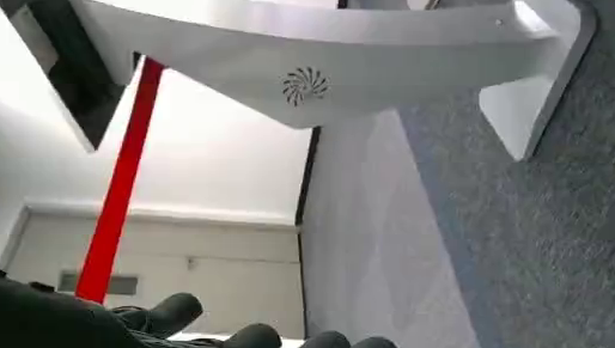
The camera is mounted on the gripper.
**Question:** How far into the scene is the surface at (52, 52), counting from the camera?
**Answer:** I'd estimate 1.081 m.

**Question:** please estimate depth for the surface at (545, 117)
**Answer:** Approximately 1.152 m.

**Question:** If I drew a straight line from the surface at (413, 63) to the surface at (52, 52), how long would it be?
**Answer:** 0.782 m or so.

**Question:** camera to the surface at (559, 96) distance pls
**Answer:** Looks like 1.125 m.

